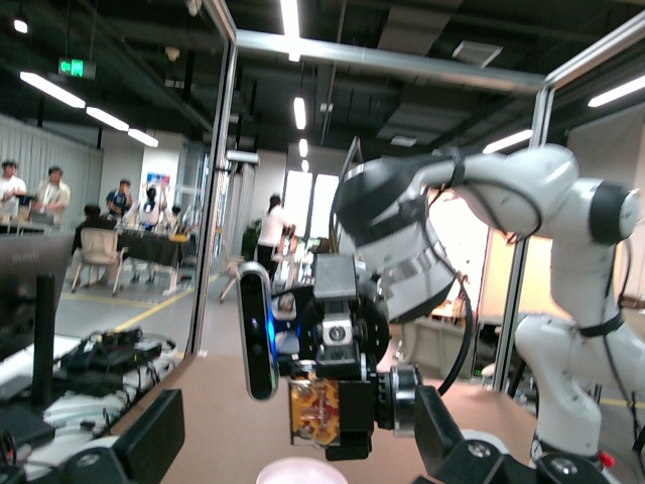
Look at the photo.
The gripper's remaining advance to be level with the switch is 0.06 m.
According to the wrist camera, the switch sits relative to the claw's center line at 0.04 m down.
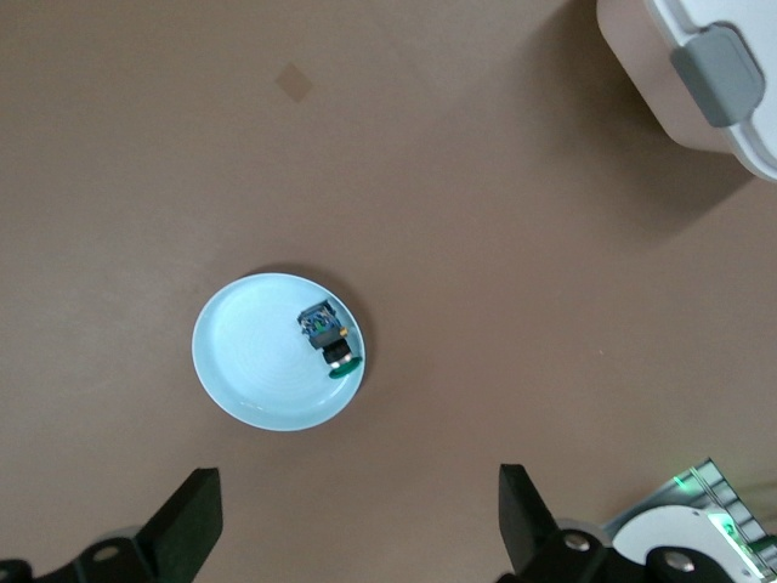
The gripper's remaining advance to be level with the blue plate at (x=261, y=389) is 0.36 m.
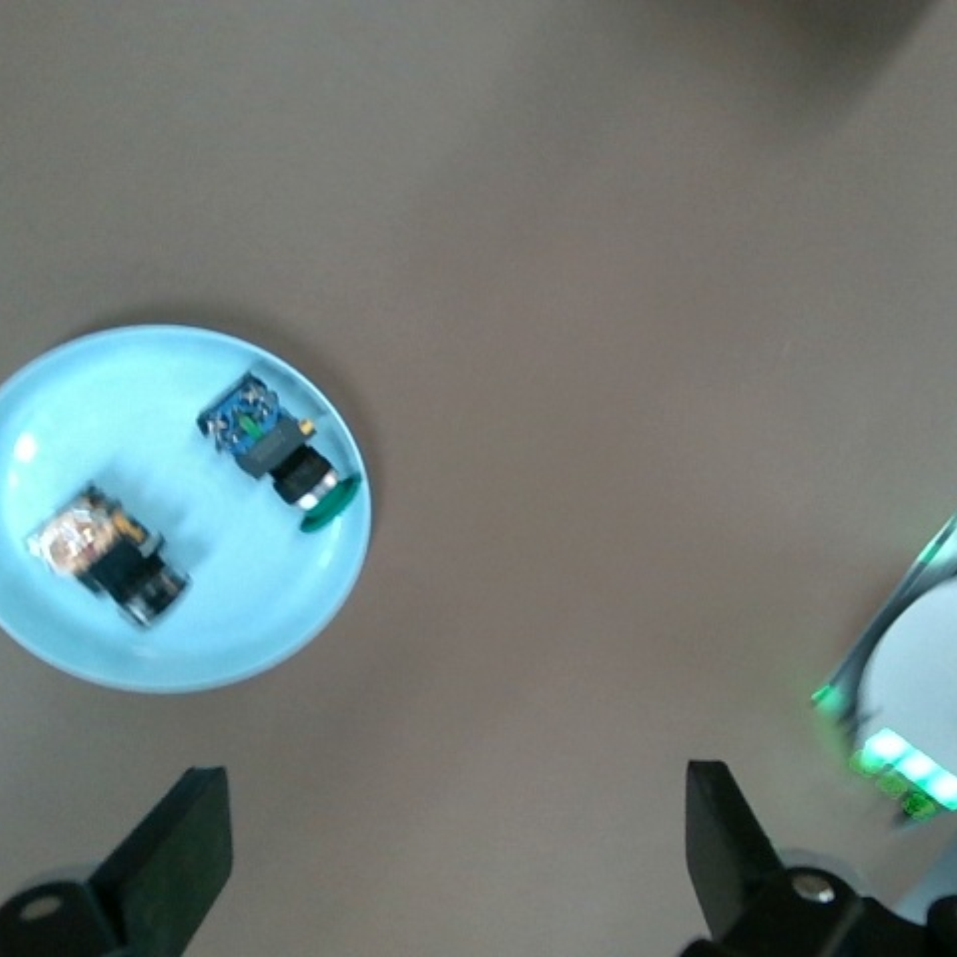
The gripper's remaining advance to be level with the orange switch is 0.19 m.
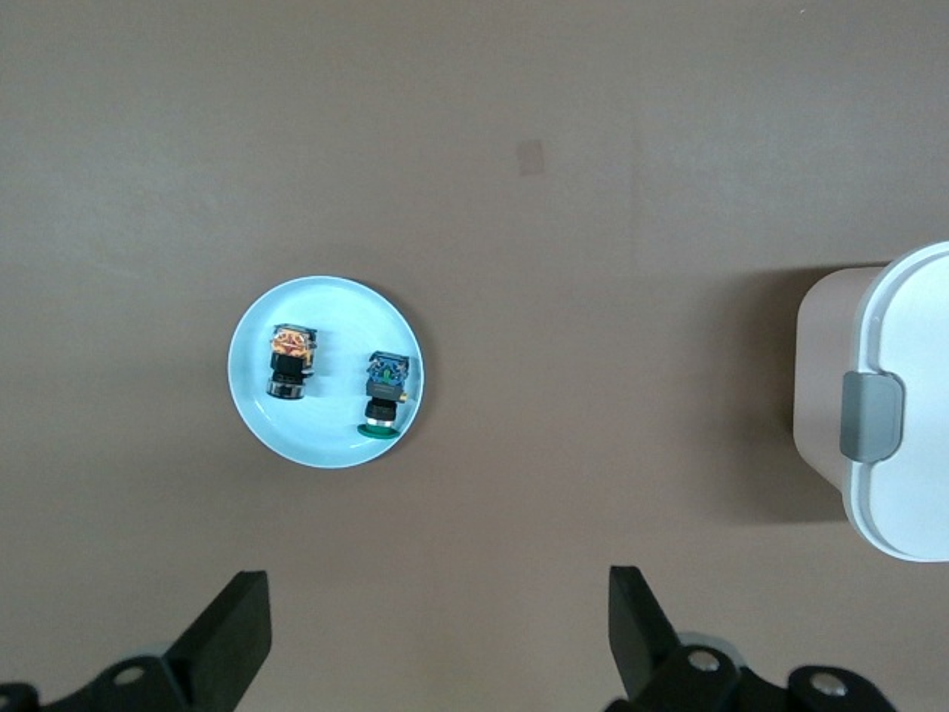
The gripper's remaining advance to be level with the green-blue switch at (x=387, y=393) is 0.37 m.
